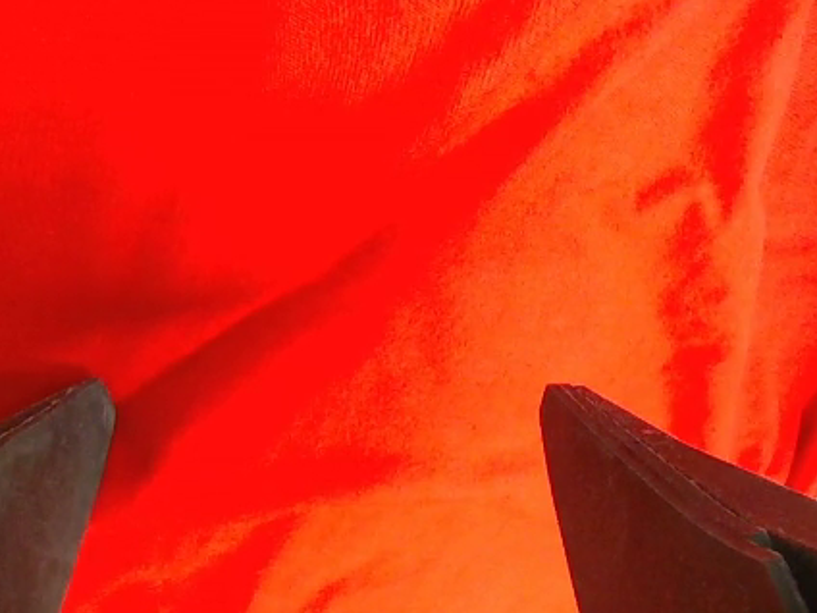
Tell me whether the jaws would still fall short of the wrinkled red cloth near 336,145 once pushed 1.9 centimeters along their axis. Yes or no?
yes
